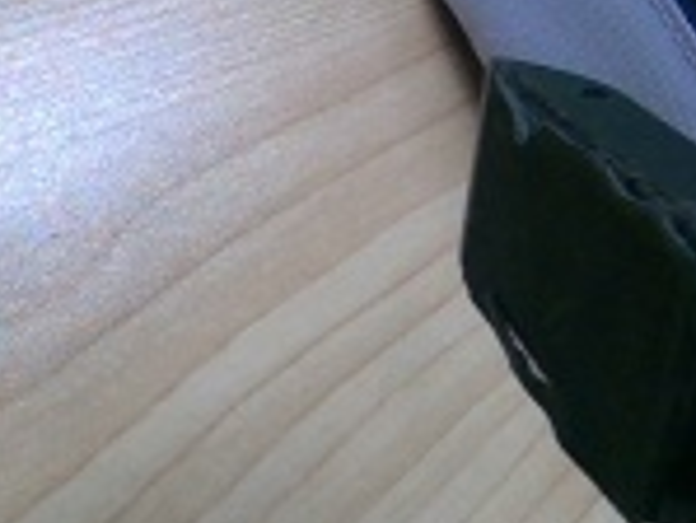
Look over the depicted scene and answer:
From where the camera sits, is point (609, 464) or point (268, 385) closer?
point (609, 464)

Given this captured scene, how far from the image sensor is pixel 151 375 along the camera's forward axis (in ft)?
0.450

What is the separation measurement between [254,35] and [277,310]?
48mm

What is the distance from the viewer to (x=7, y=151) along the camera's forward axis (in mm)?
134

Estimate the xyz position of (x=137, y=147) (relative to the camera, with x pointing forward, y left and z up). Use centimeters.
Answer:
(14.7, 3.1, 1.7)

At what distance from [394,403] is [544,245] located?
0.068 meters

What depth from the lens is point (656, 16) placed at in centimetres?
16.4

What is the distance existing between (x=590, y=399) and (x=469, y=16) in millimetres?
110

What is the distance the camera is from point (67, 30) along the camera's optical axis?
0.147 metres

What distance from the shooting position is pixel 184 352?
0.141 metres

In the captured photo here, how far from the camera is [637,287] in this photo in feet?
0.277

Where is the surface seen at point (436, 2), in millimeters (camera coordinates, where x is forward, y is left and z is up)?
(197, -16, 49)

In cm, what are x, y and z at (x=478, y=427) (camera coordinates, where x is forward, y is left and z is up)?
(16.8, -1.9, -2.5)

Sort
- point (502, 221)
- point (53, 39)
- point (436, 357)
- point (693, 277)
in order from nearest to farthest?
point (693, 277) → point (502, 221) → point (53, 39) → point (436, 357)

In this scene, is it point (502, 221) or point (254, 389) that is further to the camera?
point (254, 389)

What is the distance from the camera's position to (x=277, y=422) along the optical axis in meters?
0.147

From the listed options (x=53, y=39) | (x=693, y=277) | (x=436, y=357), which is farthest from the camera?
(x=436, y=357)

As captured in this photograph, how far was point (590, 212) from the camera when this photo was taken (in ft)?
0.294

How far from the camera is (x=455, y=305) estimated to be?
0.569 ft

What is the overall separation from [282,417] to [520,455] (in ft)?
0.140

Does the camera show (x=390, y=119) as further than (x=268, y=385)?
Yes

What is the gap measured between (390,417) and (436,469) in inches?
0.40
